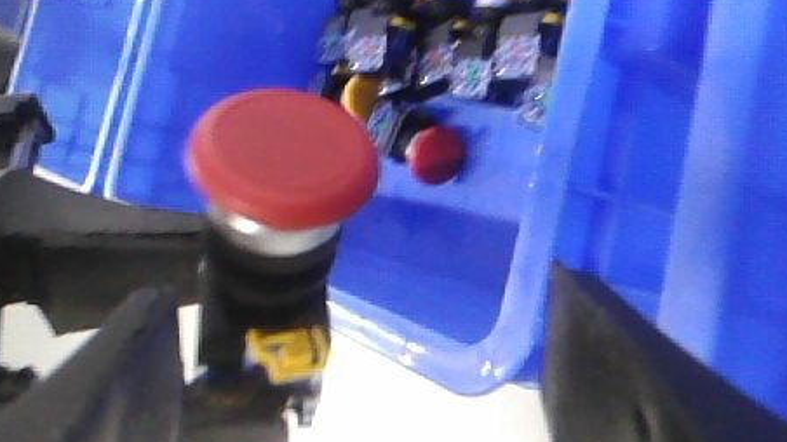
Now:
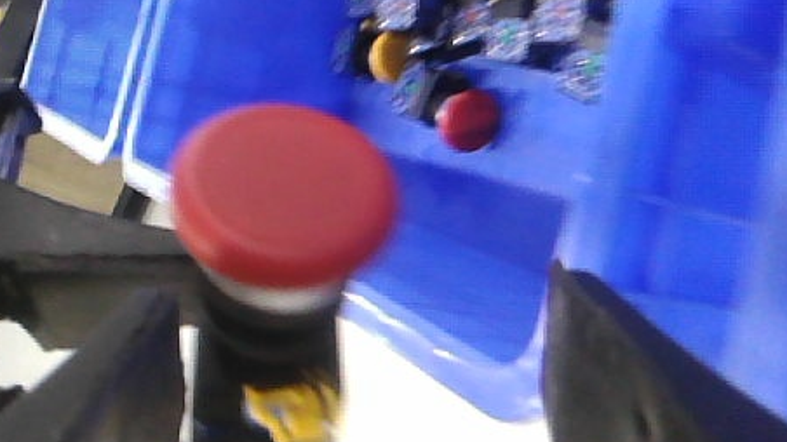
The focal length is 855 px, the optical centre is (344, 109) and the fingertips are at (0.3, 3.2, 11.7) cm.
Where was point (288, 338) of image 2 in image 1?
[285, 282]
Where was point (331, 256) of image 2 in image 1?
[331, 201]
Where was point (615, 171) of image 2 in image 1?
[564, 167]
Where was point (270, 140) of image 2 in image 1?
[278, 114]
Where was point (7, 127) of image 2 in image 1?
[24, 137]
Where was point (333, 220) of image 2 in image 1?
[332, 173]
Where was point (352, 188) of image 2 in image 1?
[341, 151]
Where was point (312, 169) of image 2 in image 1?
[313, 136]
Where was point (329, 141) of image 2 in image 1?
[322, 115]
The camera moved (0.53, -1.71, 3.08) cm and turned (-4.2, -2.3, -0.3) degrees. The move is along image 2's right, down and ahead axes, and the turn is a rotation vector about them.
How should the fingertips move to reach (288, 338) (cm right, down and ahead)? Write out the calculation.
In image 1: (285, 282)
Lens distortion: small
Without the rotation = (285, 282) rotated by (4.2, 2.3, 0.3) degrees = (319, 217)
Disparity in y = 217 - 338 = -121 px
Pixels from centre = 217 - 109 = 108 px
Depth = (focal length × move down - pixels from centre × move ahead) / disparity = (855 × (-1.71) - 108 × 3.08) / (-121) = (-1462.05 - 332.64) / (-121) = -1794.69 / (-121) = 14.8 cm
Right of the camera = (x - centre x) × depth / focal length = (288 - 344) × 14.8 / 855 = -1.0 cm
Down from the camera = (y - centre y) × depth / focal length = (338 - 109) × 14.8 / 855 = 4.0 cm
From the fingertips = (right, down, depth) - fingertips = (-1.0, 4.0, 14.8) - (0.3, 3.2, 11.7) = (-1.3, 0.8, 3.1) cm
Between the fingers? no
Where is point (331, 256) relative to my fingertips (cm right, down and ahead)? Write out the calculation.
In image 1: (331, 201)
Lens distortion: small
Without the rotation = (331, 201) rotated by (4.2, 2.3, 0.3) degrees = (365, 138)
Disparity in y = 138 - 256 = -118 px
Pixels from centre = 138 - 109 = 29 px
Depth = (focal length × move down - pixels from centre × move ahead) / disparity = (855 × (-1.71) - 29 × 3.08) / (-118) = (-1462.05 - 89.32) / (-118) = -1551.37 / (-118) = 13.1 cm
Right of the camera = (x - centre x) × depth / focal length = (331 - 344) × 13.1 / 855 = -0.2 cm
Down from the camera = (y - centre y) × depth / focal length = (256 - 109) × 13.1 / 855 = 2.3 cm
From the fingertips = (right, down, depth) - fingertips = (-0.2, 2.3, 13.1) - (0.3, 3.2, 11.7) = (-0.5, -0.9, 1.4) cm
Between the fingers? no
